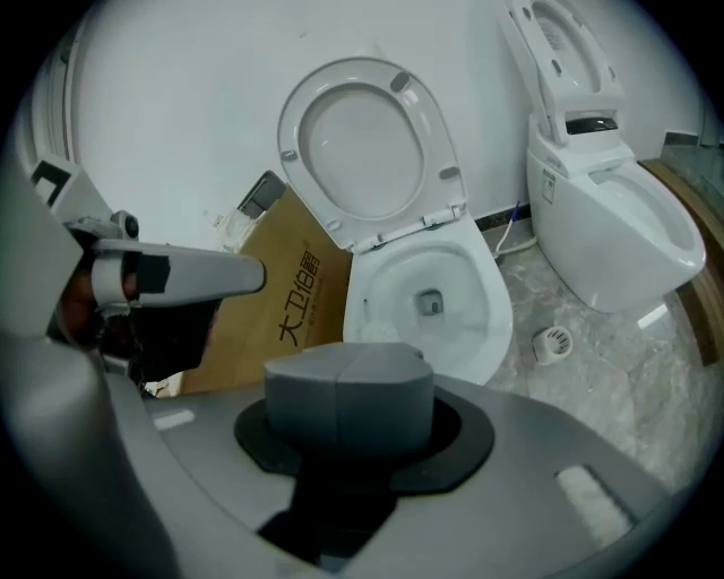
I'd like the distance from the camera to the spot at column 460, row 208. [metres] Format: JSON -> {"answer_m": 0.35}
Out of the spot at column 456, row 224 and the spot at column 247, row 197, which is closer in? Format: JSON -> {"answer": "spot at column 456, row 224"}
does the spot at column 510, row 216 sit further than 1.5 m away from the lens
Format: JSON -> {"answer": false}
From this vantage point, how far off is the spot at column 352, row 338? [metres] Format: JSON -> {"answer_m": 0.38}
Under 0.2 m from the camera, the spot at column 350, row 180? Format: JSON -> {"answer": false}
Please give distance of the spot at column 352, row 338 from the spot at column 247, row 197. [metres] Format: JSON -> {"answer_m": 0.62}
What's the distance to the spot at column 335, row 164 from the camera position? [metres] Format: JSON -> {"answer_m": 0.32}
